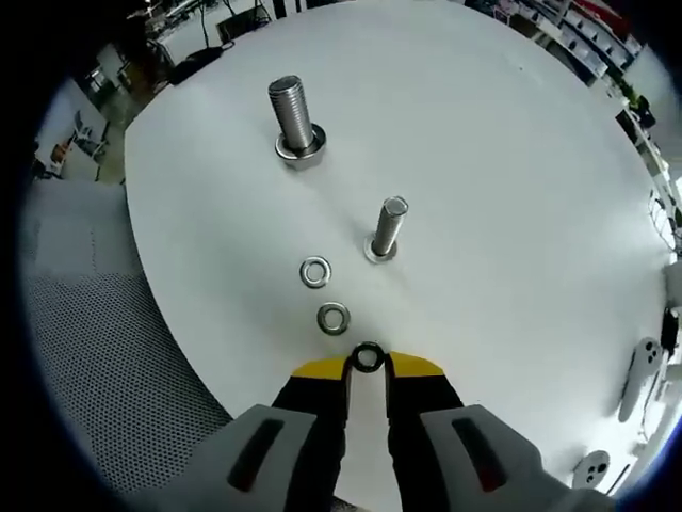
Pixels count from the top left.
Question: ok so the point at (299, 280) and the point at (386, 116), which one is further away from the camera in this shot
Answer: The point at (386, 116) is farther.

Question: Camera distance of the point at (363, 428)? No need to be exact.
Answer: 11 centimetres.

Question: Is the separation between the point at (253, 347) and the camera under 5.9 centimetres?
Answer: No.

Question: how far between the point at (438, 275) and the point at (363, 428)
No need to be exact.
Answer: Close to 11 centimetres.

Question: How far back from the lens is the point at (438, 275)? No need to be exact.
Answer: I'd say 14 centimetres.

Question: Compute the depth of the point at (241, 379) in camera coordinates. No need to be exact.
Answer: Close to 12 centimetres.

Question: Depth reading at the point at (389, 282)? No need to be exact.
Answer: It's about 14 centimetres away.

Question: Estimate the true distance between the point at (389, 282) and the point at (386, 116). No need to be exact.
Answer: They're about 14 centimetres apart.

